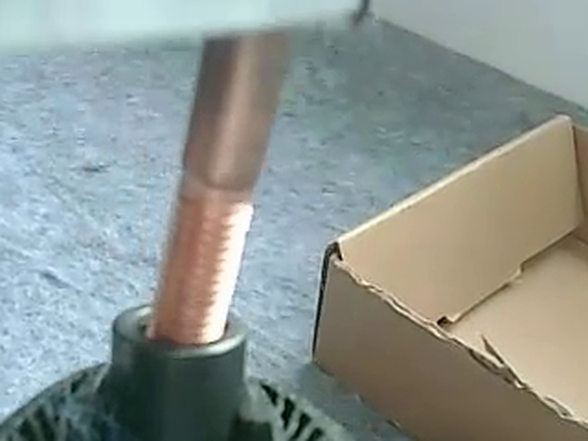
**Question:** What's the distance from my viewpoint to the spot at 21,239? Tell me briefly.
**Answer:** Depth: 33.6 centimetres.

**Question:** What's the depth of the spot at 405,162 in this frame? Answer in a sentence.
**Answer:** Its depth is about 42.6 centimetres.

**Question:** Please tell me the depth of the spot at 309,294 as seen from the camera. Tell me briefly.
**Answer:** Somewhere near 33.1 centimetres.

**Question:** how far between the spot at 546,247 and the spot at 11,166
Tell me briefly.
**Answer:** 24.2 centimetres

